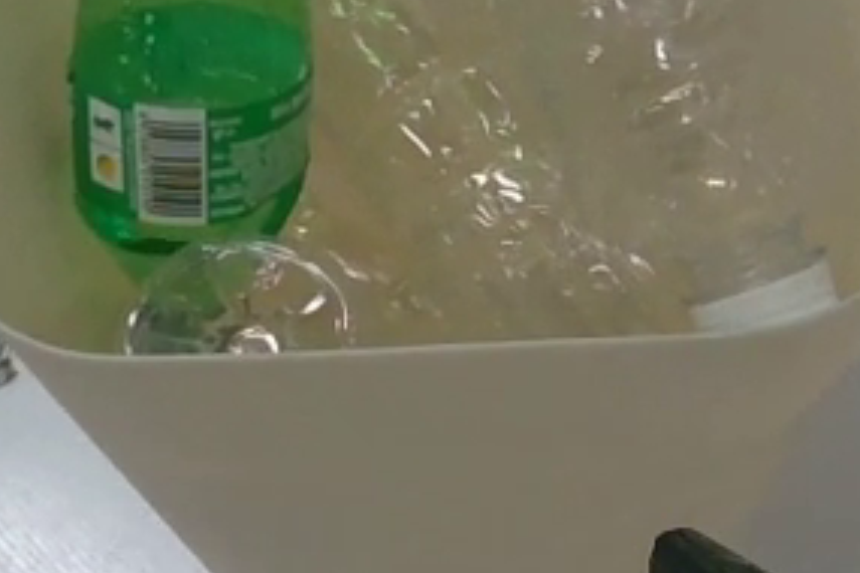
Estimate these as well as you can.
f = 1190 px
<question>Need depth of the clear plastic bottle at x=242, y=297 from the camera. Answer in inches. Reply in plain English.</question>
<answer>Roughly 11 inches from the viewpoint.</answer>
